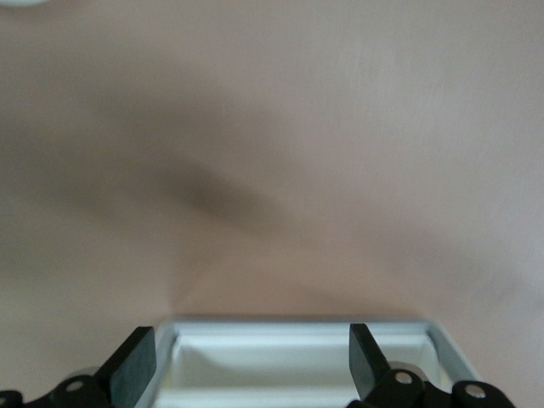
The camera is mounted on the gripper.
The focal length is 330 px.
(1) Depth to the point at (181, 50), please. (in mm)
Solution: About 250 mm
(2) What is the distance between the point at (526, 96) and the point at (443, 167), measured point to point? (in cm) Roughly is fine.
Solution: About 8 cm
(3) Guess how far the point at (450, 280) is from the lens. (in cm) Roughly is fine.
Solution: About 33 cm
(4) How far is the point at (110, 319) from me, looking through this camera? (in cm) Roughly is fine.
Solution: About 34 cm
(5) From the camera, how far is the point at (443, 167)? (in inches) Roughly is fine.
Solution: About 11 in
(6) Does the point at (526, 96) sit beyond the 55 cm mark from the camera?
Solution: No
